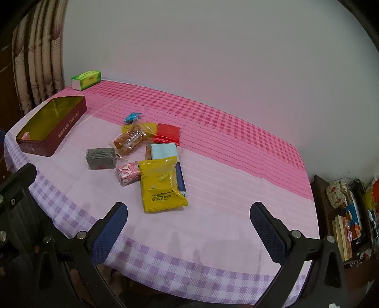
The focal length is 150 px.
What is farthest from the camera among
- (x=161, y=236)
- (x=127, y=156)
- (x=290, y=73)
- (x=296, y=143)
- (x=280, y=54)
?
(x=296, y=143)

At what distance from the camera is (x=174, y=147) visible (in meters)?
0.298

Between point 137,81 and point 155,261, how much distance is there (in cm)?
67.4

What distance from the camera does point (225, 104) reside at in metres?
0.536

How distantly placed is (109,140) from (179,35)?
17.66 inches

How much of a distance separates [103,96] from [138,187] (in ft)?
1.432

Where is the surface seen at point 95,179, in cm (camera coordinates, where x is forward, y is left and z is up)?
(24.5, 18.5, -3.7)

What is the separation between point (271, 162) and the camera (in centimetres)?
40.3

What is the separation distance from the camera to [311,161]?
54.2 centimetres

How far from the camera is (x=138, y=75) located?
545 millimetres

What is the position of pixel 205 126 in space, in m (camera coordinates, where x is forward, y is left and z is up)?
(0.447, -0.050, 0.107)

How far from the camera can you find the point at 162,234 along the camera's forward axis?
0.692 feet

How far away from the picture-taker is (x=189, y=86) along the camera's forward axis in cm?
53.2

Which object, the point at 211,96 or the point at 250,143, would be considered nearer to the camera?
the point at 250,143

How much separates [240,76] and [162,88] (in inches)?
12.90

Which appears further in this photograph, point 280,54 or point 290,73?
point 290,73

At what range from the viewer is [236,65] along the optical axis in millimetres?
420
